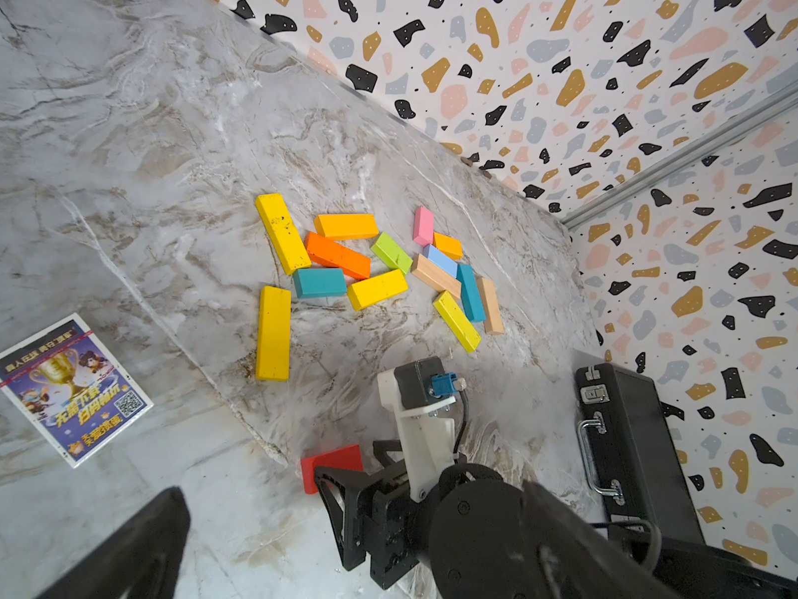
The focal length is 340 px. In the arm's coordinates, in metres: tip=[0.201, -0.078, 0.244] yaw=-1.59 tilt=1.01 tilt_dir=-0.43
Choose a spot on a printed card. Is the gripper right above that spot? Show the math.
Printed card: pixel (67, 388)
Going straight down, the gripper lands at: (199, 483)
Offset right in the picture ≈ -0.101 m
Offset up in the picture ≈ 0.059 m
Picture right, in the arm's axes = (cos(yaw), sin(yaw)) = (cos(-1.59), sin(-1.59)) = (-0.019, -1.000)
Picture up, in the arm's axes = (-sin(yaw), cos(yaw)) = (1.000, -0.019)
Move = offset right × picture right + offset up × picture up = -0.101 × (-0.019, -1.000) + 0.059 × (1.000, -0.019) = (0.061, 0.100) m
New position = tip + move = (0.201, -0.078) + (0.061, 0.100) = (0.262, 0.022) m
Distance to move = √(0.061² + 0.100²) = 0.117 m
Lined up (within 0.02 m)? 0.117 ≥ 0.02, so no
